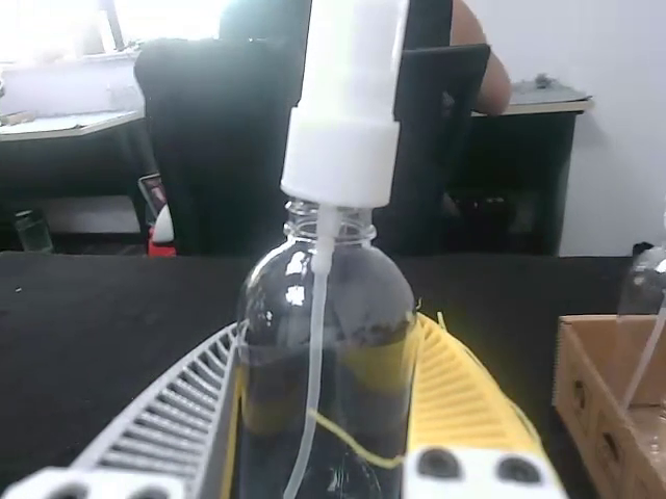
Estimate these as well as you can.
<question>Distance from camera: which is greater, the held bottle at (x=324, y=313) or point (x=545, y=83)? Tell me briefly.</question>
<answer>Point (x=545, y=83), I'd say.</answer>
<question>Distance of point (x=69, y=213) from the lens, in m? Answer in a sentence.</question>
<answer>It's 2.032 meters away.</answer>
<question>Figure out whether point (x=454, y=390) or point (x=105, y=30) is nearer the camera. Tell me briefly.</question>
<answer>Closer: point (x=454, y=390)</answer>
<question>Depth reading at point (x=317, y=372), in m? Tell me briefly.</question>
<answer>Close to 0.099 meters.</answer>
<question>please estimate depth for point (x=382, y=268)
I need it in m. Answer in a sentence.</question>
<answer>The depth is 0.107 meters.</answer>
